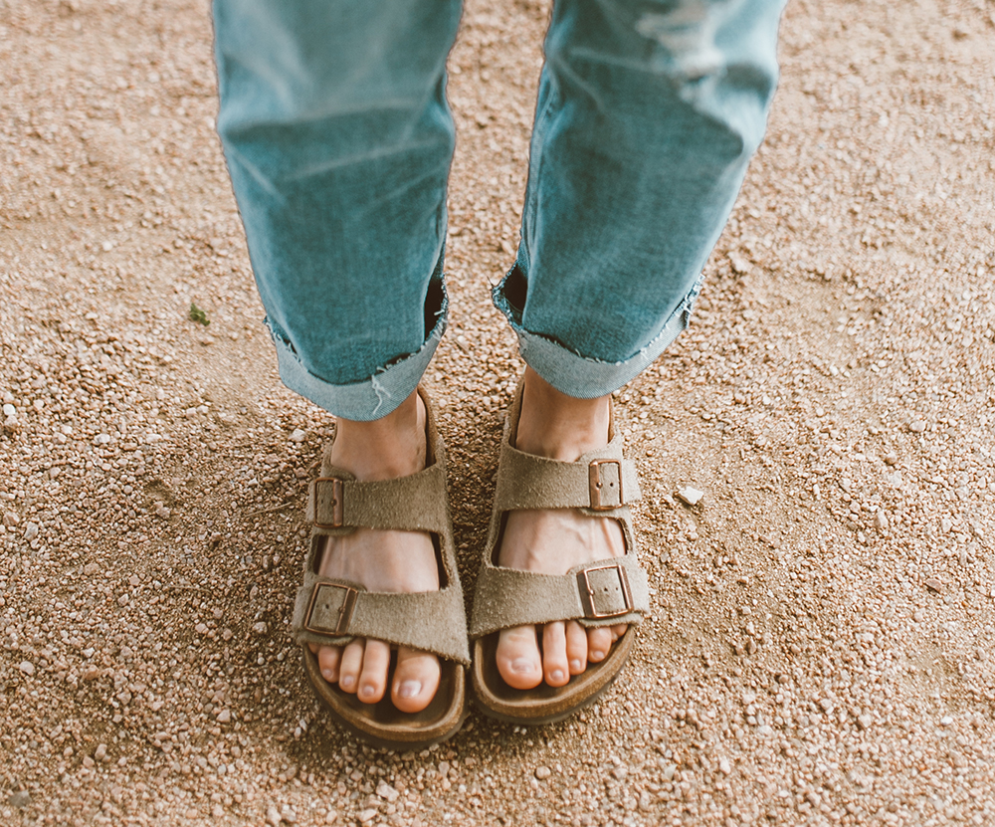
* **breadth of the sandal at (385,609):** 9.7 cm
